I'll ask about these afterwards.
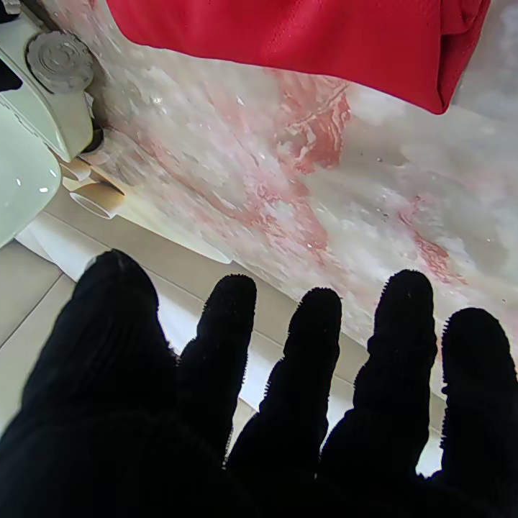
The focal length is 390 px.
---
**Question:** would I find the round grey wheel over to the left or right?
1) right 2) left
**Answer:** 2

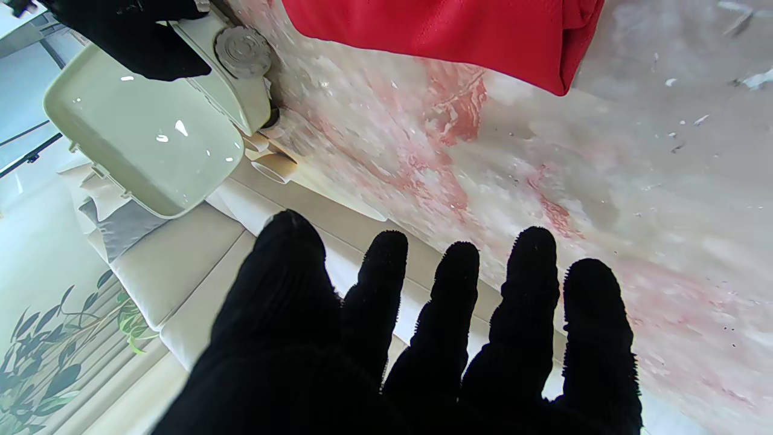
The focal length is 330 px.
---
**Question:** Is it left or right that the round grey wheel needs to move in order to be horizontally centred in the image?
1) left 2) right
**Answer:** 2

